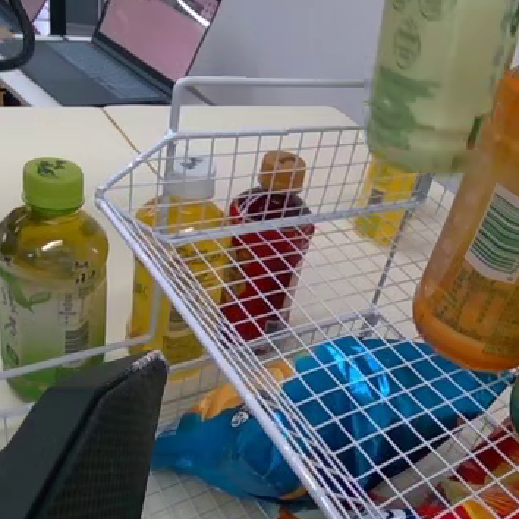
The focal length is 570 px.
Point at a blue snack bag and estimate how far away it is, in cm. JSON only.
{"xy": [377, 398], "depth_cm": 30.7}
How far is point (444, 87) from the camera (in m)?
0.25
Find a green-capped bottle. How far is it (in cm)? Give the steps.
Location: (50, 247)
Edges: (44, 157), (58, 355)
Size in the image = √((58 − 44)² + (355 − 157)²) = 198 px
Real size ≈ 11.0 cm
Distance = focal length × real size ÷ size in the image = 570 × 11.0 ÷ 198 = 31.7 cm
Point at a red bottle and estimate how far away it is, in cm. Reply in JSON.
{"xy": [269, 255], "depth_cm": 38.1}
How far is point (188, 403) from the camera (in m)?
0.38
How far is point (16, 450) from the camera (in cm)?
6.6
